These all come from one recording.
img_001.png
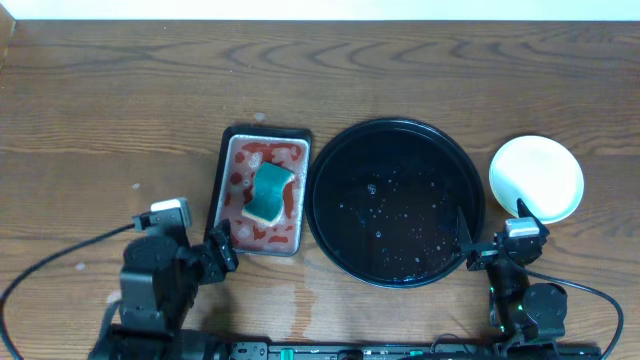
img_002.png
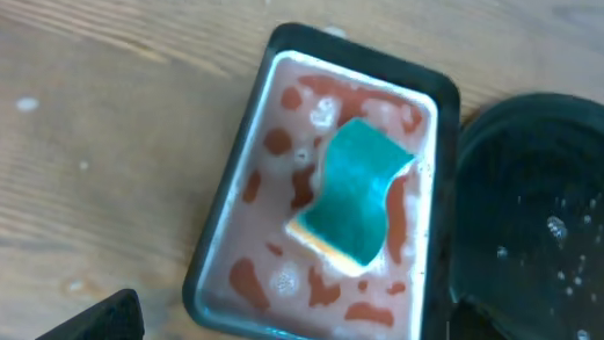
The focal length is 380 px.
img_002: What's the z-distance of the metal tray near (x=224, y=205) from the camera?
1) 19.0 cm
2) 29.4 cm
2

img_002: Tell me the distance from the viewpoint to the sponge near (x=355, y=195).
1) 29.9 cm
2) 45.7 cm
1

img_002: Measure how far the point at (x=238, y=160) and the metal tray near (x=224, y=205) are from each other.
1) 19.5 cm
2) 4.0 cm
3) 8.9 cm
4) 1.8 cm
2

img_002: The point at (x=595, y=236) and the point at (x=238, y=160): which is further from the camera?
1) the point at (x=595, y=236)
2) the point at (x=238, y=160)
1

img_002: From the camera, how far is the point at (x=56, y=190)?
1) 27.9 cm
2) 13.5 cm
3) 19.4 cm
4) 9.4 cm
1

